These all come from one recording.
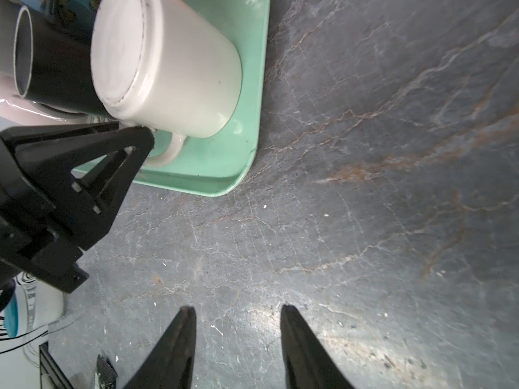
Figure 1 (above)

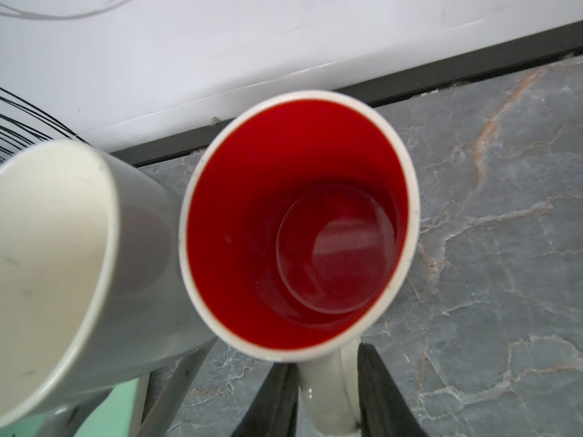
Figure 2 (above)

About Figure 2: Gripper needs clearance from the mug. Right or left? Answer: right
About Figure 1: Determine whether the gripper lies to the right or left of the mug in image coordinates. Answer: right
